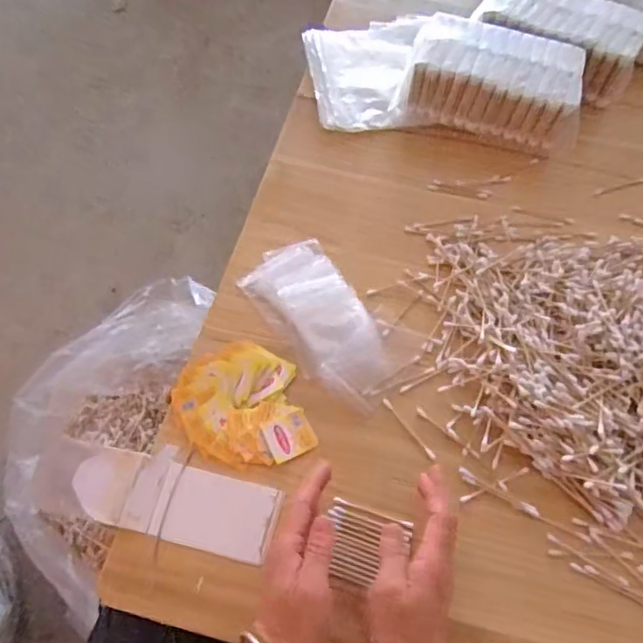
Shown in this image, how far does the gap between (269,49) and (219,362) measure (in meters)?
1.319

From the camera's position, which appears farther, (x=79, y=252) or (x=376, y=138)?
(x=79, y=252)

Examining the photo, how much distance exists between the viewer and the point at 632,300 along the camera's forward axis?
0.516 metres

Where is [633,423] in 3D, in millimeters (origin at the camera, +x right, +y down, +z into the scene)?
(265, 86, 463)

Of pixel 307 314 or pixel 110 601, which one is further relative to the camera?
pixel 307 314

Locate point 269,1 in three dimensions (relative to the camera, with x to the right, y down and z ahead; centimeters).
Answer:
(-15.8, -97.2, 165.7)

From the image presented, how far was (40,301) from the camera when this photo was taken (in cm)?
124.4

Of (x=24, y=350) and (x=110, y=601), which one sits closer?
(x=110, y=601)

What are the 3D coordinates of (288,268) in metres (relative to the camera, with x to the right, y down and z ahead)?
(-0.034, -0.055, 0.565)

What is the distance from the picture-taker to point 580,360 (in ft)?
1.646

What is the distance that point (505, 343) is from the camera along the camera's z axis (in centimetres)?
50.5

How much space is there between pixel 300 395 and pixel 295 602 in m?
0.186

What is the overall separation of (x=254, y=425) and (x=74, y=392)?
510 millimetres

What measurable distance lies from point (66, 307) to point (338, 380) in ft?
3.203

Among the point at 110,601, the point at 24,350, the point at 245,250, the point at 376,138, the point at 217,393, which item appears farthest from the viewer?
the point at 24,350

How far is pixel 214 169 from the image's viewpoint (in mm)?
1311

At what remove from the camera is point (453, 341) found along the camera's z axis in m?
0.534

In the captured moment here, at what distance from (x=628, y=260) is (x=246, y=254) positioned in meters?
0.400

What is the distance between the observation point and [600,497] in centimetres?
45.7

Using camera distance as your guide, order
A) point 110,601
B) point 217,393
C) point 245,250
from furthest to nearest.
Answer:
point 245,250, point 217,393, point 110,601

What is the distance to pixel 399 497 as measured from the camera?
18.33 inches

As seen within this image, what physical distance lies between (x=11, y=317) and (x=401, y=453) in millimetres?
1058

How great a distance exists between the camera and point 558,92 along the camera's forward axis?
1.982ft
